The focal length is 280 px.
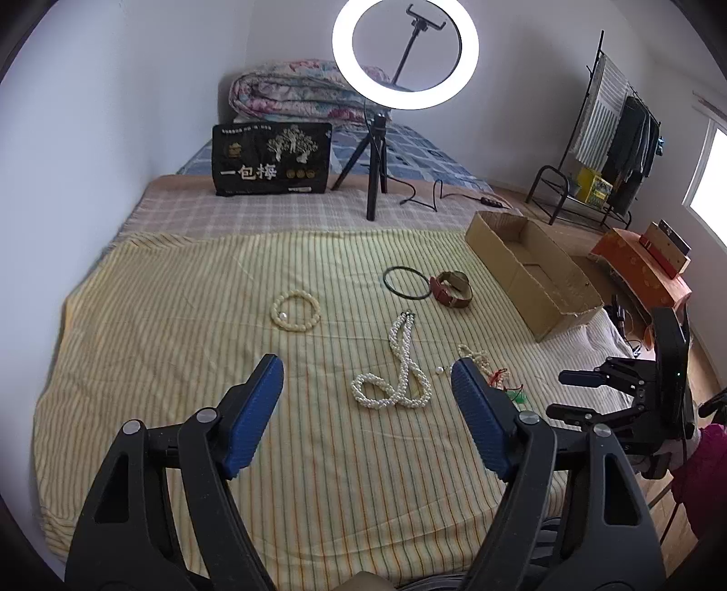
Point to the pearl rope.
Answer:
(400, 378)

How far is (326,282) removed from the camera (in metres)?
0.356

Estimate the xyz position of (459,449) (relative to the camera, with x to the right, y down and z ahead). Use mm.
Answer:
(91, 156, 226)

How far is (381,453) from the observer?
0.709ft

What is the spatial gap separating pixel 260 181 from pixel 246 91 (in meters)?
0.723

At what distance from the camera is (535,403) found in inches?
10.69

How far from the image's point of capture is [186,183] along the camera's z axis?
49.1 centimetres

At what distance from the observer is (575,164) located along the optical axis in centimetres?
165.1

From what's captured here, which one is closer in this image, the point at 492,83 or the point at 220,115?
the point at 220,115

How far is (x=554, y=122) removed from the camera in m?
1.586

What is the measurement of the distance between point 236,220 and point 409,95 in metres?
0.369

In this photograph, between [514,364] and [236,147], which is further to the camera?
[236,147]

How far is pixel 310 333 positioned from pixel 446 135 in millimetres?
1830

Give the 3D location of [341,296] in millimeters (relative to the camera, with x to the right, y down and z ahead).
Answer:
(-28, 11, 344)

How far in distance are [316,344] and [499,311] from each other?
26.3 centimetres

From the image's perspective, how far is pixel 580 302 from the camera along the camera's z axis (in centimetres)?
40.2

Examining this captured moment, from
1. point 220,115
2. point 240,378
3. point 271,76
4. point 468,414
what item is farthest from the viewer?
point 220,115

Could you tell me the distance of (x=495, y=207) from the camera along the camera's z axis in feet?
2.249
